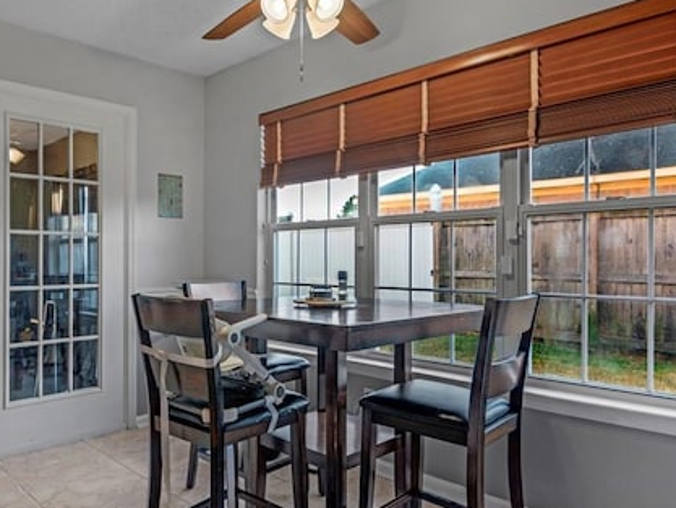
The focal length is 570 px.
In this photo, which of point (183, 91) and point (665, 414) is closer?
point (665, 414)

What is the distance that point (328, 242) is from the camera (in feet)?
11.3

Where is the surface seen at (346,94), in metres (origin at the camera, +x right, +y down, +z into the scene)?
(0.04, -0.88, 3.15)

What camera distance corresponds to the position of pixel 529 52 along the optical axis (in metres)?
2.50

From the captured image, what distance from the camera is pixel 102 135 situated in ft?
11.4

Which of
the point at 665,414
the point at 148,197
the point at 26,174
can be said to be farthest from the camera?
the point at 148,197

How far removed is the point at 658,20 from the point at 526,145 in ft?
1.99

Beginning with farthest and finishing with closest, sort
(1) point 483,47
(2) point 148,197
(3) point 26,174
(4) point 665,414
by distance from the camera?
(2) point 148,197 → (3) point 26,174 → (1) point 483,47 → (4) point 665,414

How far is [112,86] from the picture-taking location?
353 centimetres

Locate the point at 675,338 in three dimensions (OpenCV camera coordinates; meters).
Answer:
(1.25, 0.32, 2.30)

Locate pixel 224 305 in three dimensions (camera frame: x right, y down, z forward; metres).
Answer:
(-0.48, 0.22, 2.34)

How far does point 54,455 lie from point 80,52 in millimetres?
2425

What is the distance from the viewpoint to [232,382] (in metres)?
1.96

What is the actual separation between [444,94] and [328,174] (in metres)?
0.81

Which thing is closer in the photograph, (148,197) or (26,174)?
(26,174)

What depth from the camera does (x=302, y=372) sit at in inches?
105

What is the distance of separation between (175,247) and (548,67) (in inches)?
102

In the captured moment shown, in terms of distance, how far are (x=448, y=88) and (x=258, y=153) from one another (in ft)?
4.69

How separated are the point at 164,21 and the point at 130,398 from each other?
7.72ft

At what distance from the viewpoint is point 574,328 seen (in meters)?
2.52

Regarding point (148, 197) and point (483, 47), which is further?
point (148, 197)

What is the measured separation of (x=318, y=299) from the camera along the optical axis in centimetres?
241

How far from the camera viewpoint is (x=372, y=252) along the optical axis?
3.19m
